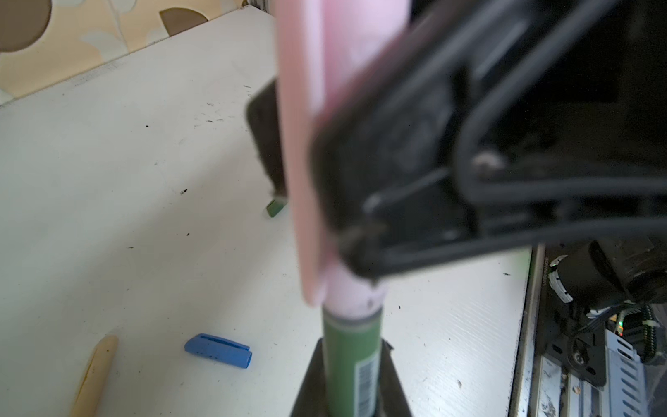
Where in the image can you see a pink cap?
(341, 77)

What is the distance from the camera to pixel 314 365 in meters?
0.080

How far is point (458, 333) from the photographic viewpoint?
29.9 cm

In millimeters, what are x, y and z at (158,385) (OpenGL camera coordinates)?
(-148, -140, -254)

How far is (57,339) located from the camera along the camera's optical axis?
0.873ft

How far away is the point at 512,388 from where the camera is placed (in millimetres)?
277

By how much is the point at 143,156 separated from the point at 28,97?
20.3 centimetres

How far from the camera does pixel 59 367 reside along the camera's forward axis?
0.255 meters

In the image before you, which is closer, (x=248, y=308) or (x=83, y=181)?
(x=248, y=308)

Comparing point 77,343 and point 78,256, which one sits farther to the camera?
point 78,256

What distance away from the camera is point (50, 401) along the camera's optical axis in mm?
243

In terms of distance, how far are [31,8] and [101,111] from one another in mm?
151

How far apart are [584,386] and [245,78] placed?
607 mm

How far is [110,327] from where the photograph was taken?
274 millimetres

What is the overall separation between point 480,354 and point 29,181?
539mm

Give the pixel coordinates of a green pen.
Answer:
[343, 379]

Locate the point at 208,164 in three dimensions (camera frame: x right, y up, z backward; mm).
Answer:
(-166, 56, -384)

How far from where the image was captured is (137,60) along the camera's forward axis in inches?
19.16

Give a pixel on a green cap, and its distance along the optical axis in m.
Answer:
(275, 207), 0.348 m

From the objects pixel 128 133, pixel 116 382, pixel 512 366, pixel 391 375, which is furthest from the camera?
pixel 128 133
